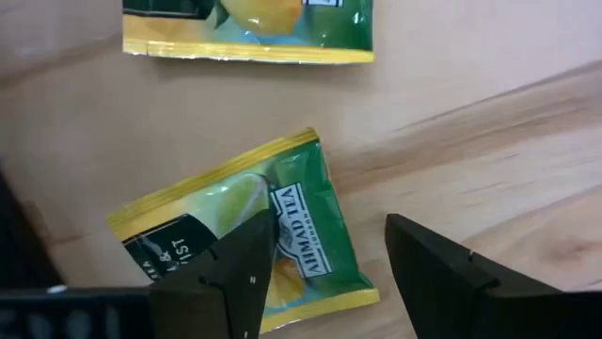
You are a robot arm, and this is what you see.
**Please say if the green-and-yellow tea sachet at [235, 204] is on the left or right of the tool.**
left

